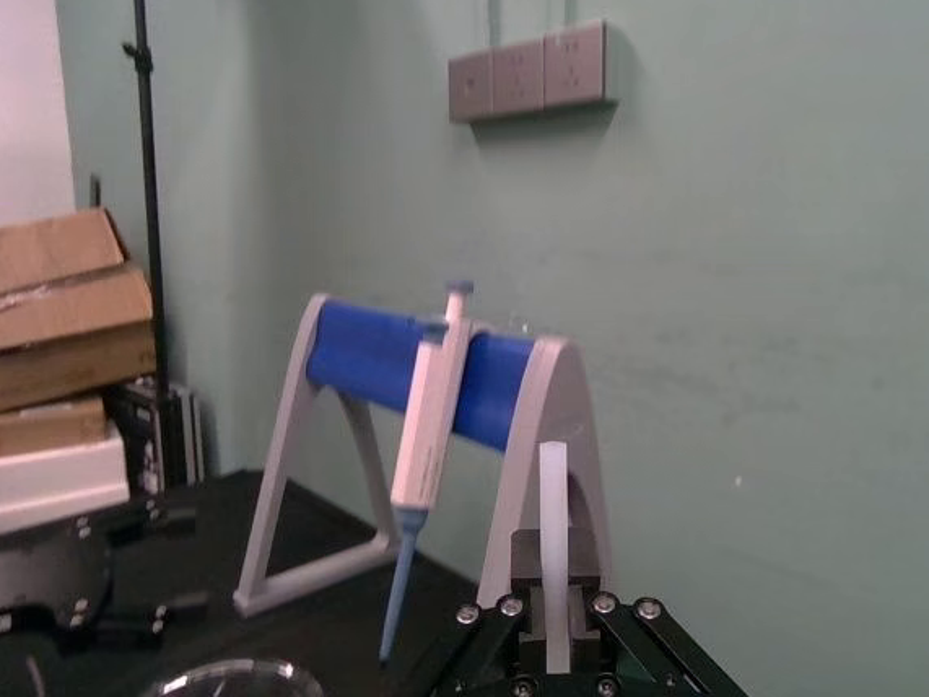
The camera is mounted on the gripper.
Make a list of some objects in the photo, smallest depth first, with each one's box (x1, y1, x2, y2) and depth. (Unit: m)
- blue and white pipette stand: [233, 287, 612, 655]; 0.394 m
- white and blue pipette: [379, 282, 473, 664]; 0.400 m
- wall power socket: [447, 20, 618, 122]; 0.760 m

